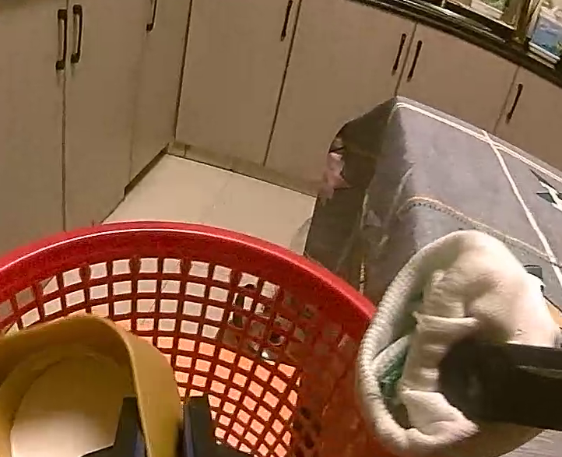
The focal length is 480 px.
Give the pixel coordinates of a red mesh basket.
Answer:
(142, 245)

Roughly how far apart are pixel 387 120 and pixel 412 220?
275 millimetres

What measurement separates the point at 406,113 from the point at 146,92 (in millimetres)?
1036

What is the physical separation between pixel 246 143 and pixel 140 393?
65.63 inches

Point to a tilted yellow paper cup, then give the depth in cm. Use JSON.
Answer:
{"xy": [49, 385], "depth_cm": 11.9}

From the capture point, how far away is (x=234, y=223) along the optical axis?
1.54m

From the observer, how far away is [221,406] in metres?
0.26

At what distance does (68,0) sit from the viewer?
79.3cm

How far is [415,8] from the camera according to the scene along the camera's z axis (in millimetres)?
1370

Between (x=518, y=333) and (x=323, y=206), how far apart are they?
0.62 meters

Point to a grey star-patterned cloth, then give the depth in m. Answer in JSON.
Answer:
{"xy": [524, 206], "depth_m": 0.418}

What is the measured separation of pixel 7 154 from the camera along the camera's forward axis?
2.489 ft

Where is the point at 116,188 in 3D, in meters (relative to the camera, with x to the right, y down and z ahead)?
(-0.488, -0.128, 1.371)

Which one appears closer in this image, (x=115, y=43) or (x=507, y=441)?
(x=507, y=441)

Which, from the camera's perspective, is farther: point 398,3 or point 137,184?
point 137,184

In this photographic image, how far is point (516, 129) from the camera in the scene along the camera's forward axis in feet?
4.85

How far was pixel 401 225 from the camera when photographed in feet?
1.07

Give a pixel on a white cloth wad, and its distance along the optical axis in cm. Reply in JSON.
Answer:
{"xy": [446, 300], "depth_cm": 11.6}

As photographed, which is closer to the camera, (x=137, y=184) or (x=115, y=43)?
(x=115, y=43)

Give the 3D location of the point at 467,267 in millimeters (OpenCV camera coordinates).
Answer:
(48, 8, 115)

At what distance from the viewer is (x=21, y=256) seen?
18.3cm
